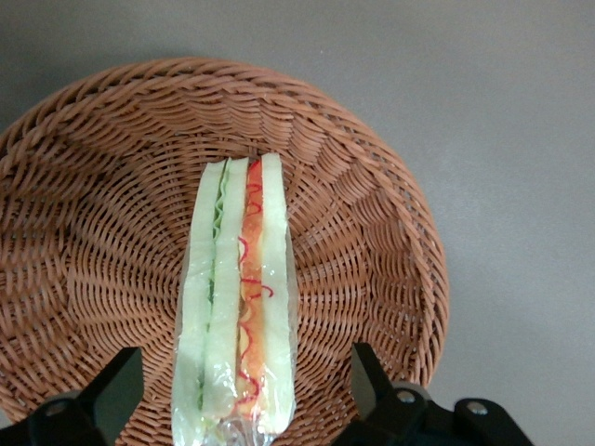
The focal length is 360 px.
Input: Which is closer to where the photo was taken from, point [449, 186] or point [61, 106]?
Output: point [61, 106]
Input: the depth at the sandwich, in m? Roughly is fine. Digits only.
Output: 0.17
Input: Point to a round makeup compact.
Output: Not visible.
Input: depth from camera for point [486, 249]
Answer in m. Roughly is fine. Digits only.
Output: 0.27
